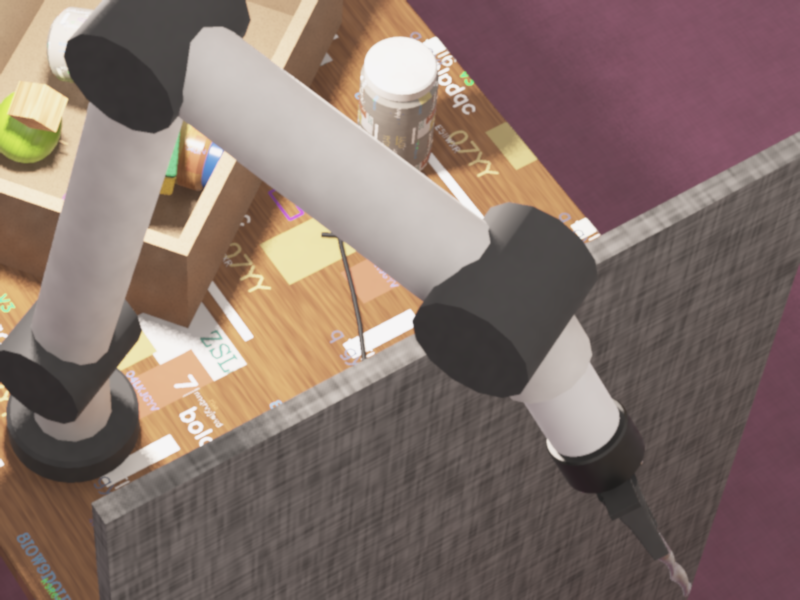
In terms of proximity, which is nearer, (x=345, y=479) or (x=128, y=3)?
(x=128, y=3)

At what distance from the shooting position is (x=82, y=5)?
2603 millimetres

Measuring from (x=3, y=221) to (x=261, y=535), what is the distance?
1.725ft

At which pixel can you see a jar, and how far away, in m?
(400,98), 2.401 m

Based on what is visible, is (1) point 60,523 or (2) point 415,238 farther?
(1) point 60,523

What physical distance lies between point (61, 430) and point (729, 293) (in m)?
0.60

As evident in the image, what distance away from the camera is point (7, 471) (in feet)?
7.56

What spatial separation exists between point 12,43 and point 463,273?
38.07 inches

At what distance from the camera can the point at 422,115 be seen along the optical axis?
243.0cm

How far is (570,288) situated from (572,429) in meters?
0.12

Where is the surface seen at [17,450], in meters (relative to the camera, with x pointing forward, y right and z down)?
(2.296, -0.341, 0.134)

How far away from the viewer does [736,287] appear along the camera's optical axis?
7.089ft

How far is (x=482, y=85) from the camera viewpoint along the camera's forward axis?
3.36 m

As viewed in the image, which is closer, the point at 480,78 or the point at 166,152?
the point at 166,152

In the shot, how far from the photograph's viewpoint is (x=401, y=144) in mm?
2456

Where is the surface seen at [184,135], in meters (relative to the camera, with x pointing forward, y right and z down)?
(2.434, -0.204, -0.156)

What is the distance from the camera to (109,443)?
228.7 centimetres

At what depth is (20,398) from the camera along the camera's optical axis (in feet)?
7.30
